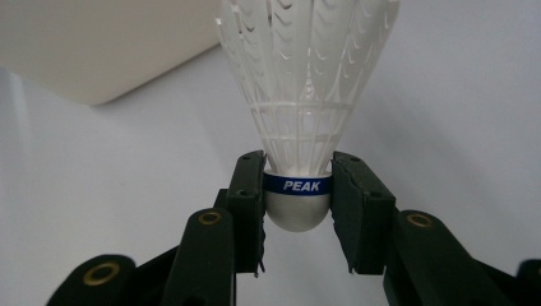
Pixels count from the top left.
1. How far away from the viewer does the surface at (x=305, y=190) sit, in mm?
Approx. 88 millimetres
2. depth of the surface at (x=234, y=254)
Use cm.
Approx. 6.1 centimetres
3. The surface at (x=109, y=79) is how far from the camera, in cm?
Approx. 18.7 centimetres
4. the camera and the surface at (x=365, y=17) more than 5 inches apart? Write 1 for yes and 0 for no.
0
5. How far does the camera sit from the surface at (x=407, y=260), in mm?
Approx. 59 millimetres
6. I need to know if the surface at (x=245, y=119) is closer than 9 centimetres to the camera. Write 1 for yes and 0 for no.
0
